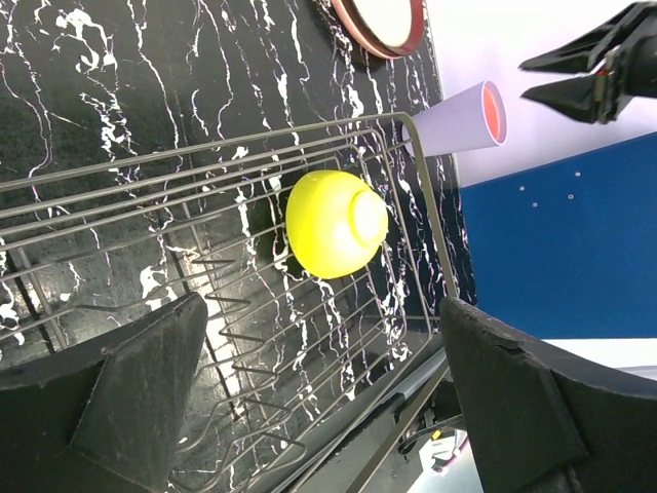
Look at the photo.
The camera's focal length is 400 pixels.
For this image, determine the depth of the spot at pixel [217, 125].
0.360 metres.
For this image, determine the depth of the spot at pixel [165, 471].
0.111 metres.
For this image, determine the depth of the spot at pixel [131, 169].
0.302 metres.
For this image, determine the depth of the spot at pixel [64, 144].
0.270 metres.
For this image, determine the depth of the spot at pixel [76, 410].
0.071 metres.
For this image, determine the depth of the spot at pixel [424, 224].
0.617 metres.
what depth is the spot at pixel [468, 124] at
0.514 metres.
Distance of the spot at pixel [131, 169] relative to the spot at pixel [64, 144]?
0.046 metres.
